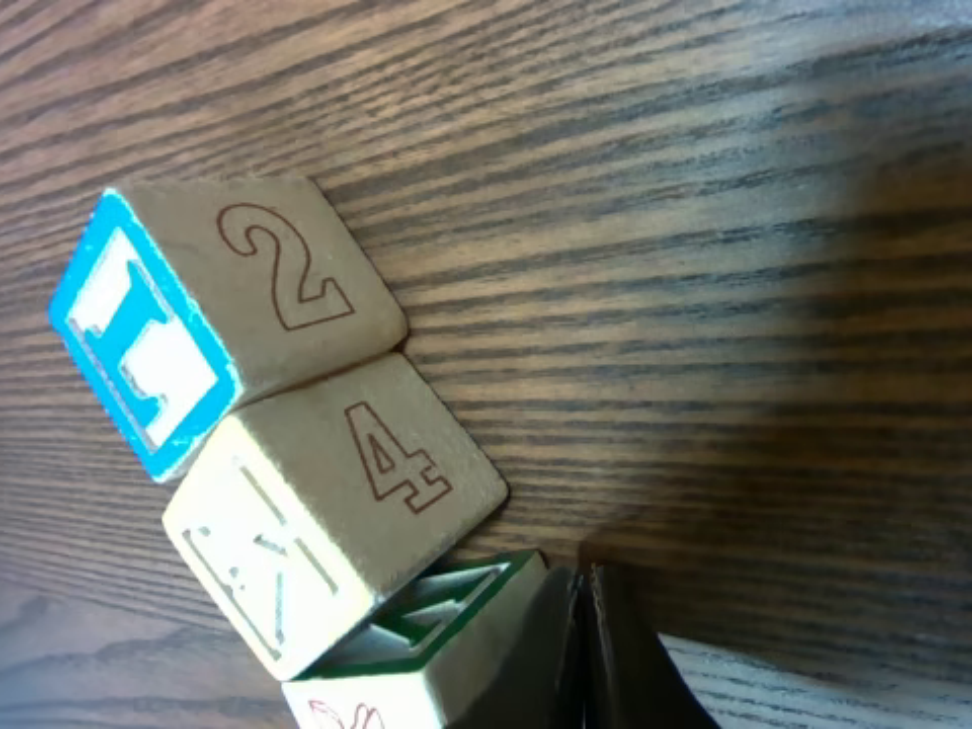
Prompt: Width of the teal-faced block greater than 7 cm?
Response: No

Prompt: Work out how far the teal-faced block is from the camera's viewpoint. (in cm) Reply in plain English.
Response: The camera is 8.0 cm from the teal-faced block.

